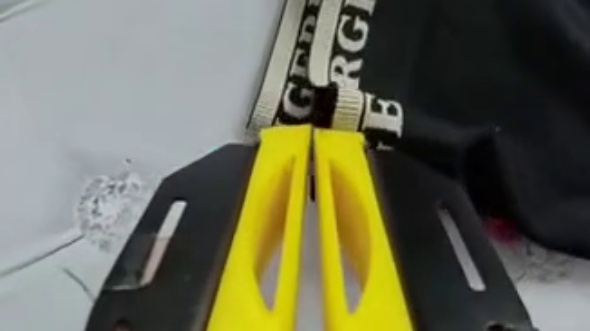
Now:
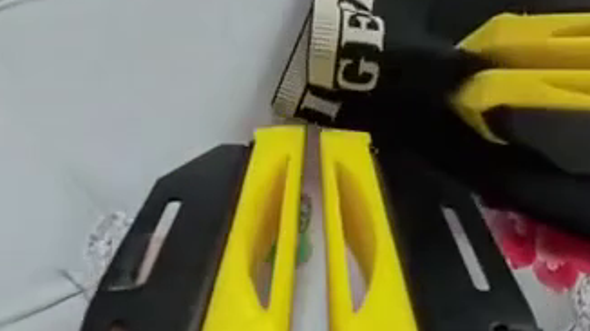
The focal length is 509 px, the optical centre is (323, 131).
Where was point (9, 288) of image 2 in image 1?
[21, 242]
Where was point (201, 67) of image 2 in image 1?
[174, 53]
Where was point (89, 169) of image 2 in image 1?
[84, 142]
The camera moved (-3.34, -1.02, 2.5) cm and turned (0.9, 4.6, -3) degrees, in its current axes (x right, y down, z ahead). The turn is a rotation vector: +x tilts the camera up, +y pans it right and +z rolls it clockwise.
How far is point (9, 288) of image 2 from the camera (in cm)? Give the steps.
In image 1: (21, 242)
Lens distortion: too large to triangulate
Depth ≈ 13.7 cm
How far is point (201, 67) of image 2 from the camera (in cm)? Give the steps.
In image 1: (174, 53)
Lens distortion: small
With the camera's turn undone = (174, 53) rotated by (-0.9, -4.6, 3) degrees = (133, 50)
Shift in x = 133 - 201 = -68 px
Pixels from centre = 133 - 323 = -190 px
Depth = (focal length * move right - pixels from centre * move ahead) / shift = (509 * (-3.34) - (-190) * 2.5) / (-68) = (-1700.06 - (-475)) / (-68) = -1225.06 / (-68) = 18.0 cm
